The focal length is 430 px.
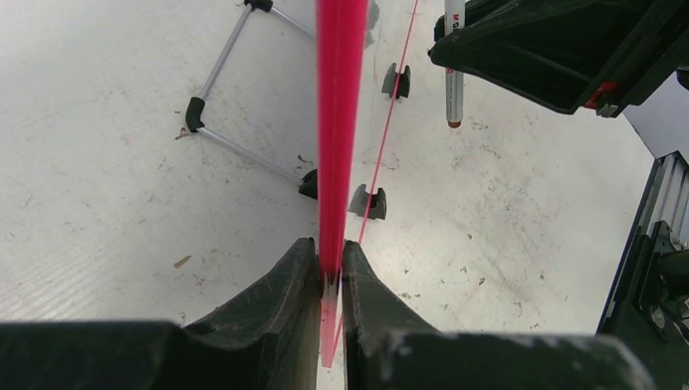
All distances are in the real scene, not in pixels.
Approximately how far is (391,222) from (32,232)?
0.26 metres

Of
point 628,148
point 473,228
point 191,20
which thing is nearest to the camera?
point 191,20

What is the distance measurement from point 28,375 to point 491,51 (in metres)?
0.23

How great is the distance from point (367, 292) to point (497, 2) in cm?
19.0

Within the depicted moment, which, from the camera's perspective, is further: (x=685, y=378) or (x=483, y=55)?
(x=685, y=378)

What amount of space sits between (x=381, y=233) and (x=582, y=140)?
1.362ft

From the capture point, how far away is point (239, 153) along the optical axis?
1.065 ft

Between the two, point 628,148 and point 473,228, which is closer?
point 473,228

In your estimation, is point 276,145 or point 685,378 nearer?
point 276,145

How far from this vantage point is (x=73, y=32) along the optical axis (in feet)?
0.95

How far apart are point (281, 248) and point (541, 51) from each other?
21.0 cm

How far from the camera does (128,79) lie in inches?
11.82

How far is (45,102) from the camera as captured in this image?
0.876 ft

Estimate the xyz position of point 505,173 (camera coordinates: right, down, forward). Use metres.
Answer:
(0.185, -0.024, 0.494)

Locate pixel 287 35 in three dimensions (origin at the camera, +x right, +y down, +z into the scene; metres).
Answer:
(-0.052, -0.144, 0.390)

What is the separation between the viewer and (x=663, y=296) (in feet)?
1.86

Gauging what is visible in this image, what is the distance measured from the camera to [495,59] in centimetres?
22.5

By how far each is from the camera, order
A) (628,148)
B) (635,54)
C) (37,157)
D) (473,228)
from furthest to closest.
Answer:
1. (628,148)
2. (473,228)
3. (37,157)
4. (635,54)

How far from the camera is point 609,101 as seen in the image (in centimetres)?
21.3

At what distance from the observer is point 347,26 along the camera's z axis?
5.3 cm

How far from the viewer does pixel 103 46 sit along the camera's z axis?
0.980ft

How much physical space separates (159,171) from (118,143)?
31mm

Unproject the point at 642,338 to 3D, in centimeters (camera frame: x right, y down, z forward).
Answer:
(36.8, 17.8, 52.4)
